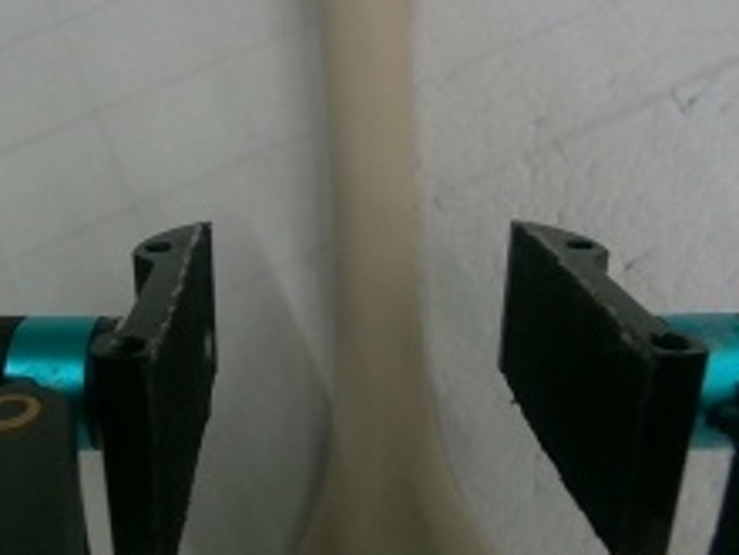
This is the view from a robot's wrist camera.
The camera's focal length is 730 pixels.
At what distance from the camera does the spatula seen at (374, 156) appear? Use centimeters. Approximately 12.7 centimeters.
How far off is the spot at pixel (398, 311) from whoever took this picture? Use centimeters. Approximately 12.1 centimeters.
Report the depth value at the spot at pixel (576, 25). Use centimeters. Approximately 13.6 centimeters.
